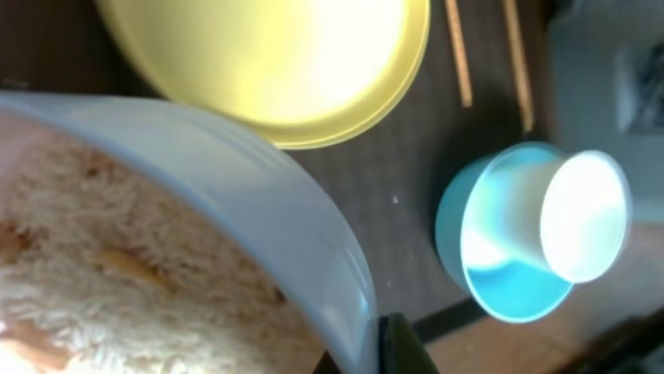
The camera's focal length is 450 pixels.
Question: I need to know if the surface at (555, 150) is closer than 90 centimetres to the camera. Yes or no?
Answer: yes

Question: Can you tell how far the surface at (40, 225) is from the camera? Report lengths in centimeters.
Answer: 11.9

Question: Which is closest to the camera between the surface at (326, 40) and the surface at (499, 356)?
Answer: surface at (326, 40)

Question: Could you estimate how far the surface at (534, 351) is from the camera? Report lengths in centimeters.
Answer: 36.7

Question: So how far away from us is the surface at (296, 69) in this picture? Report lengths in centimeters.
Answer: 26.9

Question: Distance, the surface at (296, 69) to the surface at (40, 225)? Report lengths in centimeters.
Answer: 17.9

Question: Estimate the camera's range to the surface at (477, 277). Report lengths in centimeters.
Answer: 32.8

